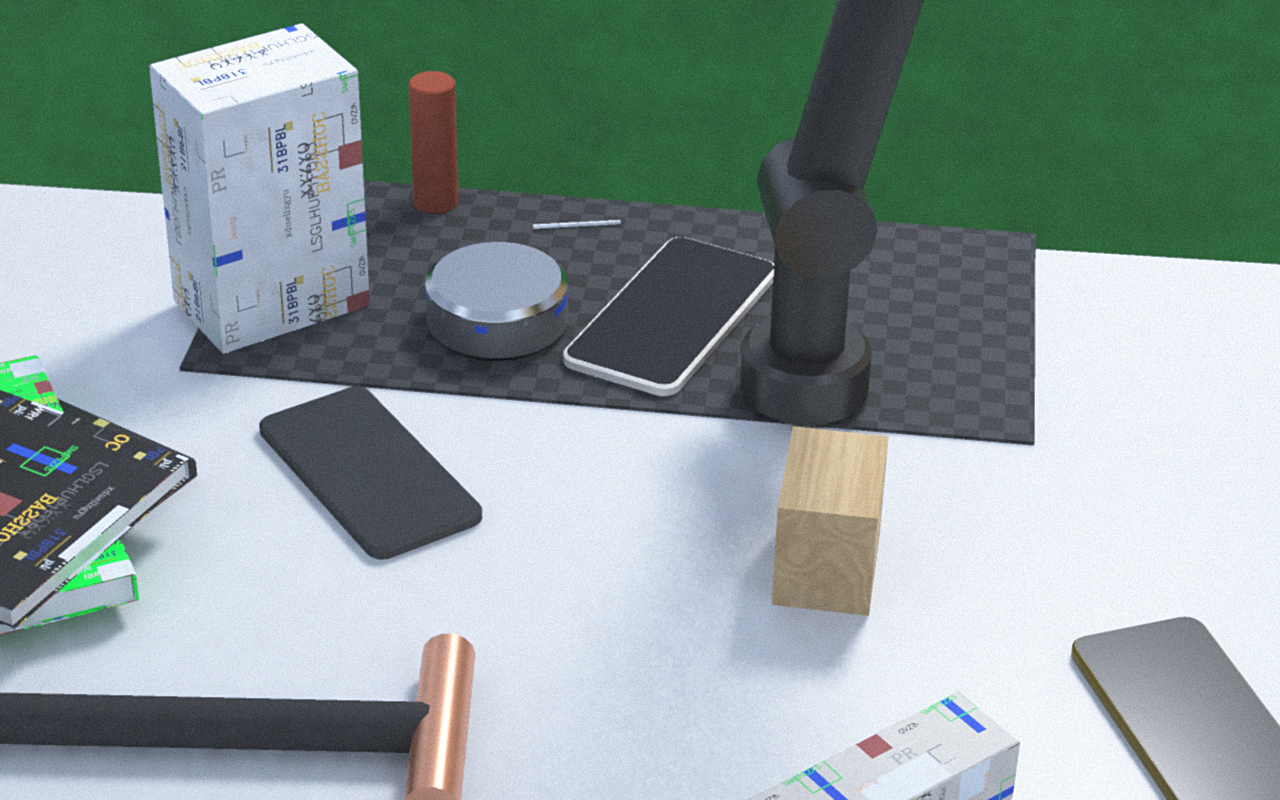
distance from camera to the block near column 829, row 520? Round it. Approximately 1.3 m.
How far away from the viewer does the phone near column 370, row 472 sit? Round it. Approximately 1.4 m.
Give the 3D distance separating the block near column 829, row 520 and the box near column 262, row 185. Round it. Approximately 0.4 m.
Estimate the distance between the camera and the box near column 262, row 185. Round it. Approximately 1.5 m.
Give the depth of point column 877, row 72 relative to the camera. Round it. Approximately 1.4 m.
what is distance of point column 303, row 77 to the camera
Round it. Approximately 1.5 m.
